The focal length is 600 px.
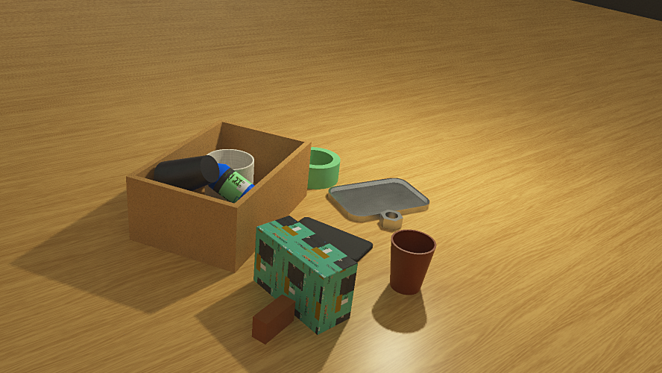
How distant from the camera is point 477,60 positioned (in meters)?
2.35

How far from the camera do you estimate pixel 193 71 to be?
73.19 inches

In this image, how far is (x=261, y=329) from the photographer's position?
81.7cm

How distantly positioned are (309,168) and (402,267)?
37.0 cm

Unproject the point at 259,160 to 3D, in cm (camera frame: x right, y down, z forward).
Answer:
(-14.5, -5.2, 120.9)

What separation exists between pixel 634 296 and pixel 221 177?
0.73 meters

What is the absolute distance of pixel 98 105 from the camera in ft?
5.02

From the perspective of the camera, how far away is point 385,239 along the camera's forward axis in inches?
43.16

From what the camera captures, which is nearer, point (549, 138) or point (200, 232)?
point (200, 232)

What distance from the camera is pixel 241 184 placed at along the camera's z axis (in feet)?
3.36

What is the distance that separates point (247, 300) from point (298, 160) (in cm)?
31.3

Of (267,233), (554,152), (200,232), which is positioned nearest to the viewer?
(267,233)

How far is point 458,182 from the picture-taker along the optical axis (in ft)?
4.41

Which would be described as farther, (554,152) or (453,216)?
(554,152)

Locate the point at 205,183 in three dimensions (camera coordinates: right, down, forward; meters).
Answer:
(-0.203, -0.005, 0.968)

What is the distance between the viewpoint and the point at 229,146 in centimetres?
122.1

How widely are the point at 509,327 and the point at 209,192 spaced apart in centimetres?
57.0

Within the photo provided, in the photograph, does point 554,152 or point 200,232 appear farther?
point 554,152

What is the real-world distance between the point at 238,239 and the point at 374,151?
0.59 metres

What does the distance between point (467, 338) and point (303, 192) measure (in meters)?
0.46

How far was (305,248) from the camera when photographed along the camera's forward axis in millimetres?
862

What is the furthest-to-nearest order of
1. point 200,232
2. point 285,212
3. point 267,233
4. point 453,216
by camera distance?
point 453,216
point 285,212
point 200,232
point 267,233

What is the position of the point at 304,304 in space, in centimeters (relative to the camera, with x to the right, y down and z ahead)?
(-3.8, 16.9, 85.6)
